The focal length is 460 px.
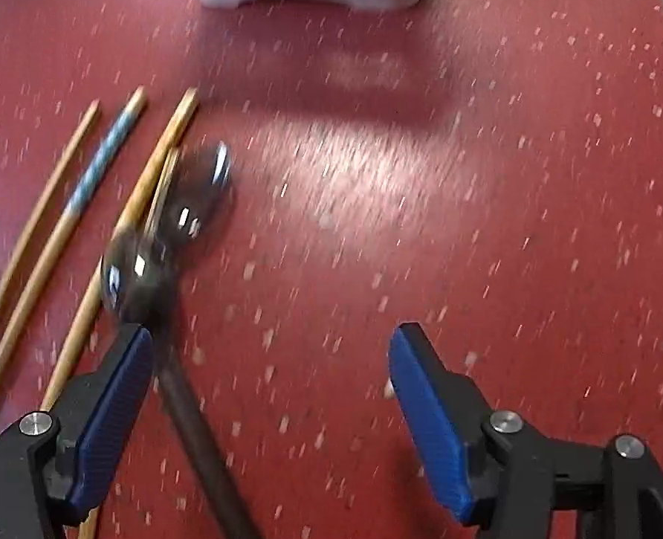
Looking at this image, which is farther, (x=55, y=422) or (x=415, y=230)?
(x=415, y=230)

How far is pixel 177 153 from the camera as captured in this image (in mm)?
205

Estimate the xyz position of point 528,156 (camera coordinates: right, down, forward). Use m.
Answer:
(0.088, -0.047, 0.184)

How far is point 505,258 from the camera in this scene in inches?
6.62

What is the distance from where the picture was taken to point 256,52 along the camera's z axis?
0.236 m

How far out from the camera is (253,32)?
24.5cm

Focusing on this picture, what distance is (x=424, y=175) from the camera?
18.8cm

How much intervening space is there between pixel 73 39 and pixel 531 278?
351 mm

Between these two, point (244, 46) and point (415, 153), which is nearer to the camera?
point (415, 153)

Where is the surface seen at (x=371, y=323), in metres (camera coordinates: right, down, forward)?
(0.015, 0.020, 0.166)

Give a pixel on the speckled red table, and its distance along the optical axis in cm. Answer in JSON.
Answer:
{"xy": [503, 155], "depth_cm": 18.7}

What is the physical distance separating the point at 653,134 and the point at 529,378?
0.454 feet

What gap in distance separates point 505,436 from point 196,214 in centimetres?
14.7

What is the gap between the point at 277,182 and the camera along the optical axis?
196 mm

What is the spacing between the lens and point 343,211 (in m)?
0.186

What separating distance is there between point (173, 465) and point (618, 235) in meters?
0.196

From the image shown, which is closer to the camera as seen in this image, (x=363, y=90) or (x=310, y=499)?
(x=310, y=499)

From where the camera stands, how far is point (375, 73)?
0.217 m
